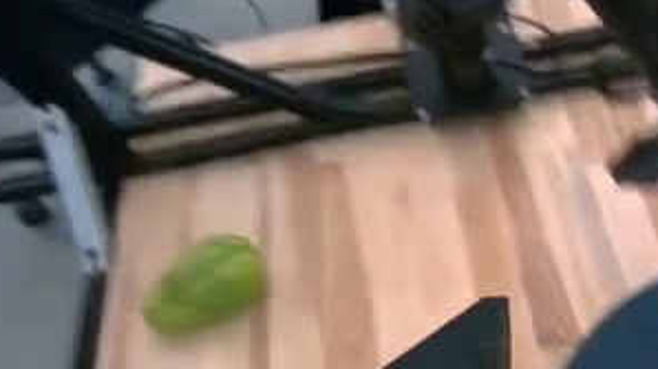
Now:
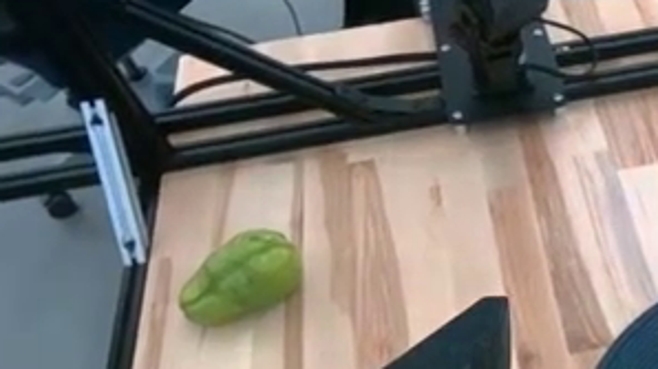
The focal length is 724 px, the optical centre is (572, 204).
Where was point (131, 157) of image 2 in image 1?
[93, 165]
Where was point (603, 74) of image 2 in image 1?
[571, 68]
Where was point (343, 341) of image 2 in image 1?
[310, 346]
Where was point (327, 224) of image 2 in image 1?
[294, 227]
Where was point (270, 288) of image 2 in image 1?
[235, 294]
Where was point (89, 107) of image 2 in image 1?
[44, 116]
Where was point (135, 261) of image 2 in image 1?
[98, 270]
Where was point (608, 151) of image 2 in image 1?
[576, 146]
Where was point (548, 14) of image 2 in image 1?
[515, 9]
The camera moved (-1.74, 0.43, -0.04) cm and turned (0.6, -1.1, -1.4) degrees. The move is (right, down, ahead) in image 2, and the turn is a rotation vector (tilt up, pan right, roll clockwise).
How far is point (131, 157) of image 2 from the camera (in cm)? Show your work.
Same point in image 1: (93, 165)
Lens distortion: too large to triangulate
Estimated depth: about 70.1 cm
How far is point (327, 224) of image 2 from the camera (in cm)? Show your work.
Same point in image 1: (294, 227)
Lens distortion: small
Without the rotation = (294, 227) rotated by (-0.6, 1.1, 1.4) degrees = (309, 228)
Shift in x = 309 - 327 = -18 px
Pixels from centre = 309 - 572 = -263 px
Depth = (focal length * move right - pixels from centre * move ahead) / shift = (724 * (-1.74) - (-263) * (-0.04)) / (-18) = (-1259.76 - 10.52) / (-18) = -1270.28 / (-18) = 70.6 cm
